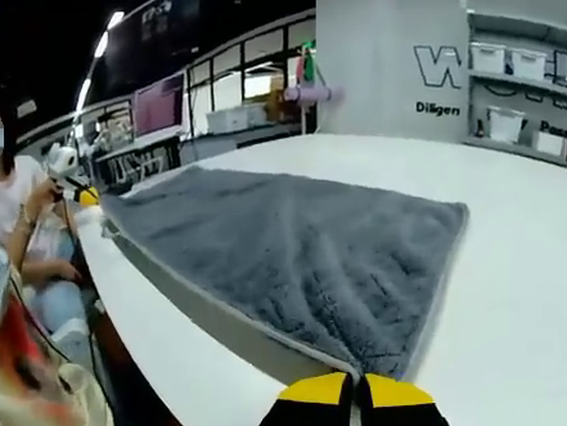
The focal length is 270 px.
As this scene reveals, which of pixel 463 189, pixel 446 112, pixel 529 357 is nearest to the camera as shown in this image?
pixel 529 357

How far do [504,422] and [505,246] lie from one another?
20.7 centimetres

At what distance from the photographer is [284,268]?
22.6 cm

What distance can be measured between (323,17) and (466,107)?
1.905 meters

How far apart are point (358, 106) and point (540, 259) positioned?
114.82 inches

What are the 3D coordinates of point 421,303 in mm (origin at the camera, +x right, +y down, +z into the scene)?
(93, 62, 162)

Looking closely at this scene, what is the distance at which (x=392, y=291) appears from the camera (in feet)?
0.568

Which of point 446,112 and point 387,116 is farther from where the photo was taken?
point 387,116

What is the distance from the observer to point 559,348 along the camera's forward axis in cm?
8.8

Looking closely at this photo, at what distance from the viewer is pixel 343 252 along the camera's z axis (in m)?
0.239

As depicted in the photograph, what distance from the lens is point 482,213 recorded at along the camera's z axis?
298 mm

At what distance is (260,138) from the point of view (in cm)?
276.5

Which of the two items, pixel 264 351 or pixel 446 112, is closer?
pixel 264 351

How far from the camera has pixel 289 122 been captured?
3015mm

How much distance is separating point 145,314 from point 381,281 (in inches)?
7.90

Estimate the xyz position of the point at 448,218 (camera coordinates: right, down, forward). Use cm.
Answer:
(18.7, 0.2, 27.2)

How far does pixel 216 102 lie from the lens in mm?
5363

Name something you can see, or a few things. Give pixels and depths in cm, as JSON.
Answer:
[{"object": "towel", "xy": [296, 251], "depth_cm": 25.0}]
